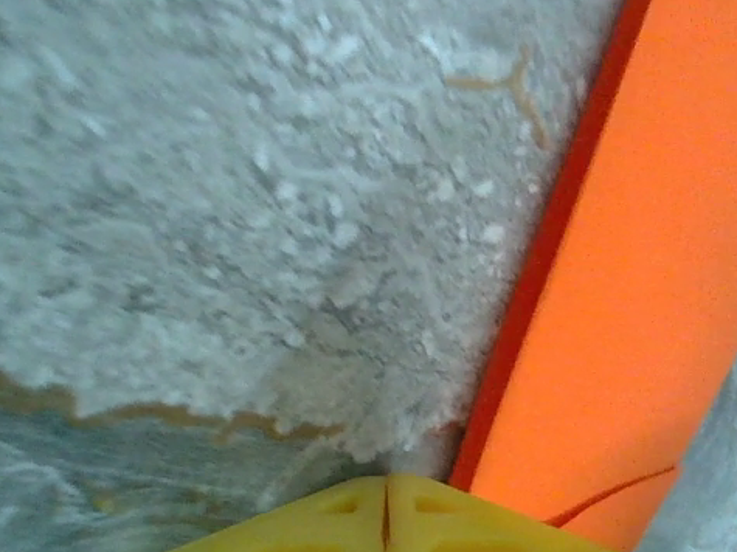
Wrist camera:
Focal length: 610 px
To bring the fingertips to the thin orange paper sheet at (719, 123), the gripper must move 6 centimetres to the right, 5 centimetres up and 3 centimetres forward.
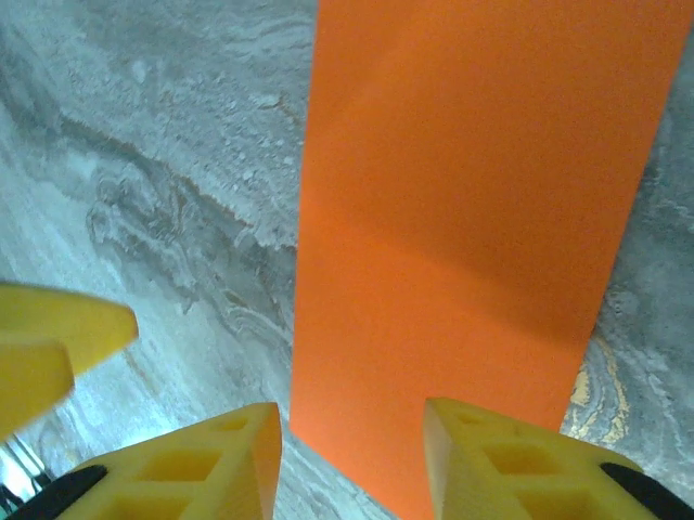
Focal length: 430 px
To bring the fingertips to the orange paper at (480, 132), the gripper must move 3 centimetres to the right, 5 centimetres up and 5 centimetres forward.
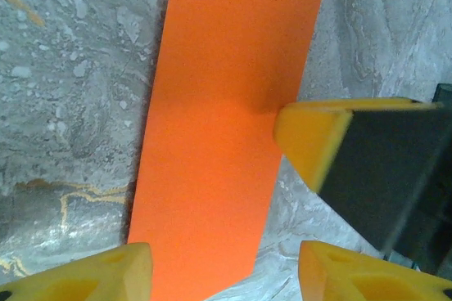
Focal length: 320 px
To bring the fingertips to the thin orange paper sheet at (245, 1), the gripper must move 1 centimetre to the right, 7 centimetres up and 8 centimetres forward.
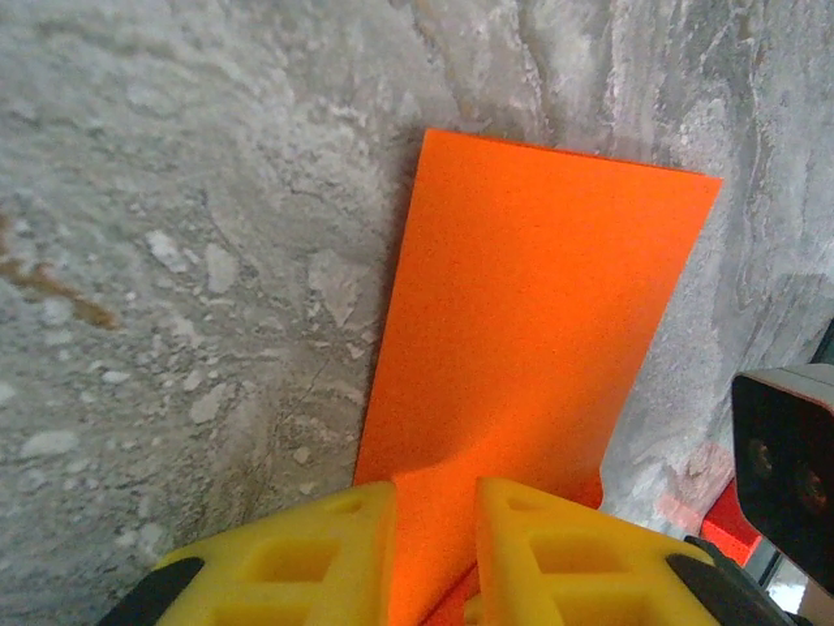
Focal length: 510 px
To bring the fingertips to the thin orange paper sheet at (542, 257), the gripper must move 2 centimetres to the right, 4 centimetres up and 2 centimetres forward.
